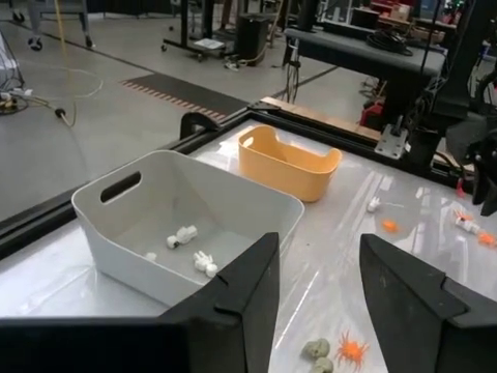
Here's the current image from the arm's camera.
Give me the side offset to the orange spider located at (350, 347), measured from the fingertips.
Right: 4.5 centimeters.

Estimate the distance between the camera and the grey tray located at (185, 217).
41.9 centimeters.

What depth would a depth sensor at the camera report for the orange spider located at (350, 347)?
31.4 centimeters.

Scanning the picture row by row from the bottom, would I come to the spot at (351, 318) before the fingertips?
Yes.

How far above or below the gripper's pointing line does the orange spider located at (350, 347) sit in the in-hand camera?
Down: 19.1 centimeters.

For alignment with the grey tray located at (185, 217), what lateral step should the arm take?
Left: 14.2 centimeters.

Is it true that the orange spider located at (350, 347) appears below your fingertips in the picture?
Yes.

